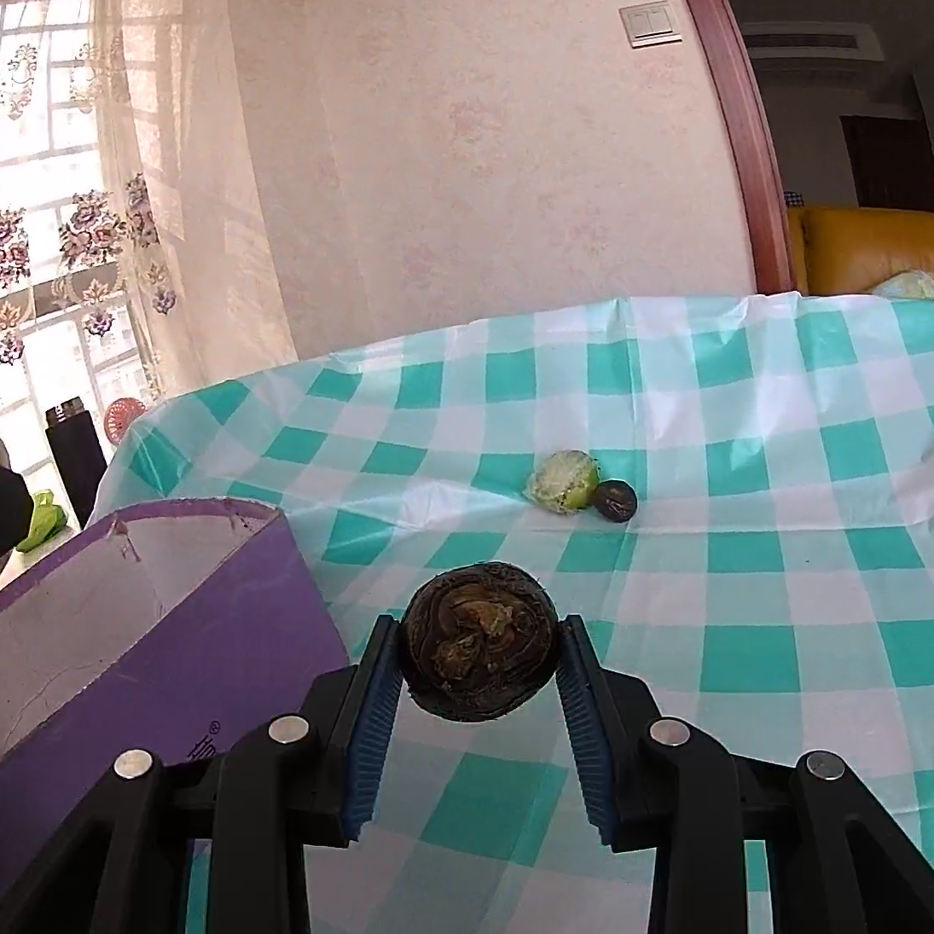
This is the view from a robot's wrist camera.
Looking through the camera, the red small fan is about 74 centimeters away.
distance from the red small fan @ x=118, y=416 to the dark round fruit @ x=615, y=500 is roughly 80 centimeters
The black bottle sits 49 centimeters from the camera.
